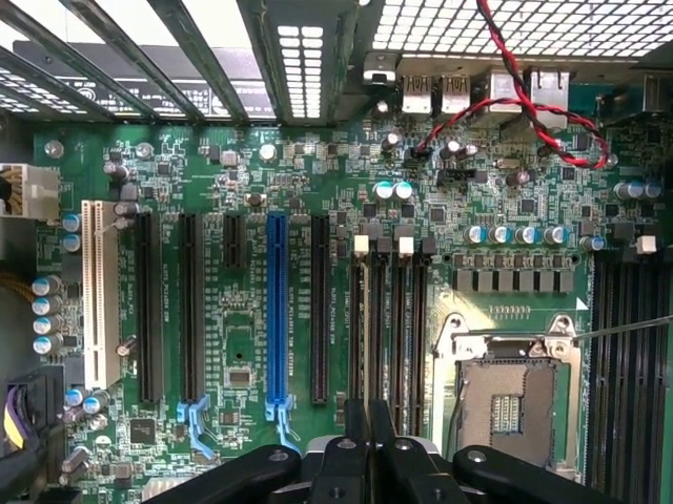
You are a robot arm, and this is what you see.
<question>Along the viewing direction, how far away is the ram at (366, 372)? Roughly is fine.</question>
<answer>Looks like 0.21 meters.</answer>
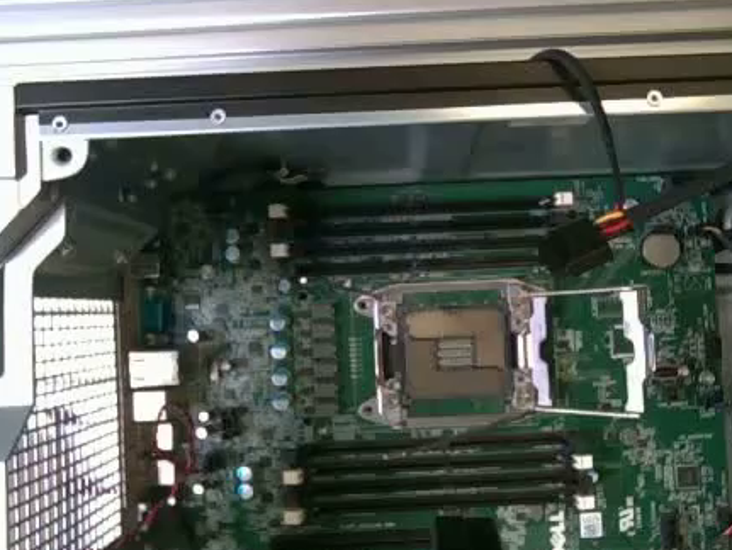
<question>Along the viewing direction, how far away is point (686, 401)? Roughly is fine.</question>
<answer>Looks like 0.35 meters.</answer>
